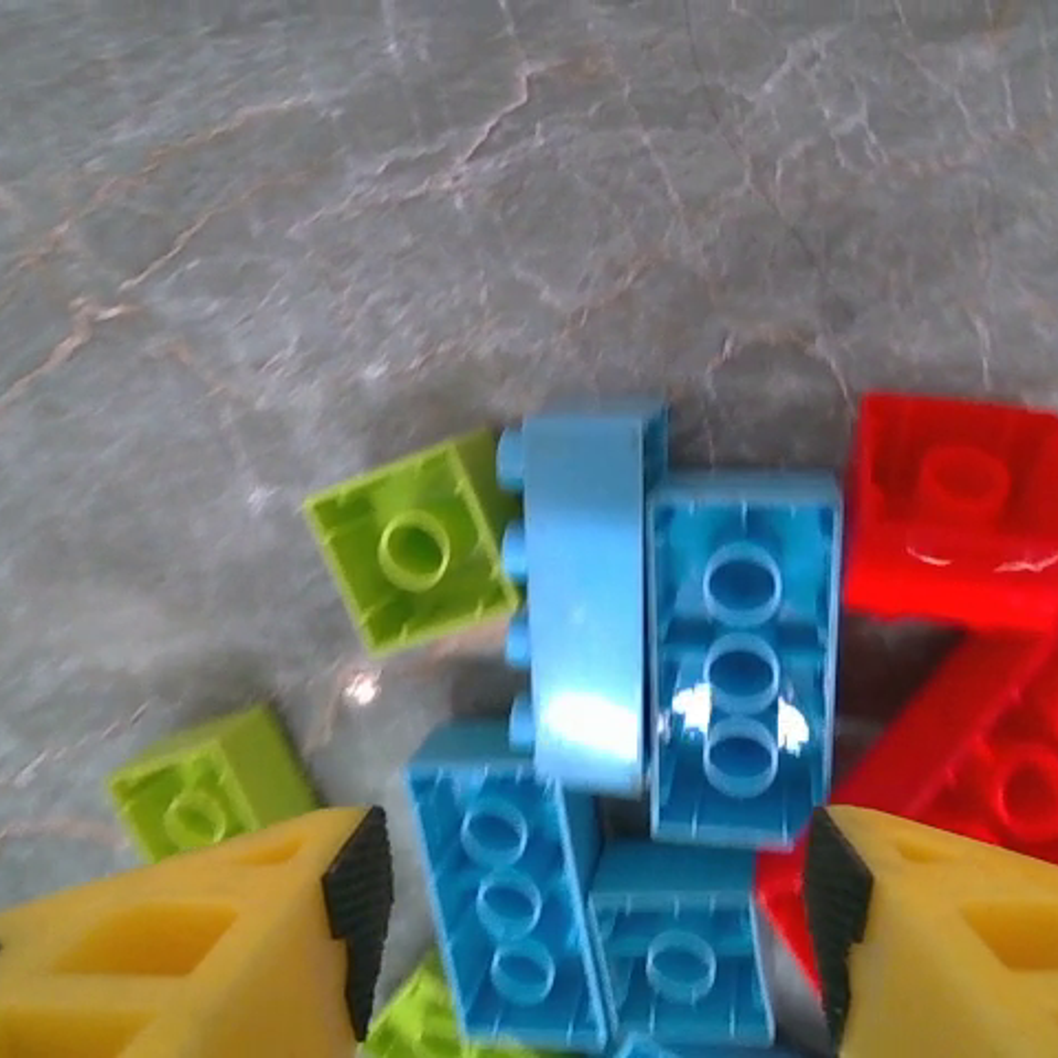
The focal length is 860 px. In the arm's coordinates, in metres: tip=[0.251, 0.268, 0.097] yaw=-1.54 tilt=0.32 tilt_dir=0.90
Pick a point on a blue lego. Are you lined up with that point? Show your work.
Blue lego: pixel (743, 545)
Going straight down, the gripper lands at: (677, 648)
Error right in the image ≈ 0.011 m
Error up in the image ≈ 0.019 m
Image right, in the arm's axes = (cos(yaw), sin(yaw)) = (cos(-1.54), sin(-1.54)) = (0.031, -1.000)
Image up, in the arm's axes = (-sin(yaw), cos(yaw)) = (1.000, 0.031)
Move = error right × image right + error up × image up = 0.011 × (0.031, -1.000) + 0.019 × (1.000, 0.031) = (0.019, -0.010) m
New position = tip + move = (0.251, 0.268) + (0.019, -0.010) = (0.270, 0.258) m
Distance to move = √(0.019² + (-0.010)²) = 0.021 m
Lined up (within 0.02 m)? 0.021 ≥ 0.02, so no
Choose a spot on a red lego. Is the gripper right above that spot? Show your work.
Red lego: pixel (1037, 743)
Going straight down, the gripper lands at: (677, 648)
Error right in the image ≈ 0.058 m
Error up in the image ≈ -0.011 m
Image right, in the arm's axes = (cos(yaw), sin(yaw)) = (cos(-1.54), sin(-1.54)) = (0.031, -1.000)
Image up, in the arm's axes = (-sin(yaw), cos(yaw)) = (1.000, 0.031)
Move = error right × image right + error up × image up = 0.058 × (0.031, -1.000) + (-0.011) × (1.000, 0.031) = (-0.009, -0.058) m
New position = tip + move = (0.251, 0.268) + (-0.009, -0.058) = (0.242, 0.210) m
Distance to move = √((-0.009)² + (-0.058)²) = 0.059 m
Lined up (within 0.02 m)? 0.059 ≥ 0.02, so no
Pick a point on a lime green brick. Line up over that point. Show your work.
Lime green brick: pixel (219, 781)
Going straight down, the gripper lands at: (677, 648)
Error right in the image ≈ -0.097 m
Error up in the image ≈ -0.040 m
Image right, in the arm's axes = (cos(yaw), sin(yaw)) = (cos(-1.54), sin(-1.54)) = (0.031, -1.000)
Image up, in the arm's axes = (-sin(yaw), cos(yaw)) = (1.000, 0.031)
Move = error right × image right + error up × image up = -0.097 × (0.031, -1.000) + (-0.040) × (1.000, 0.031) = (-0.043, 0.096) m
New position = tip + move = (0.251, 0.268) + (-0.043, 0.096) = (0.208, 0.364) m
Distance to move = √((-0.043)² + 0.096²) = 0.105 m
Already lined up (within 0.02 m)? 0.105 ≥ 0.02, so no
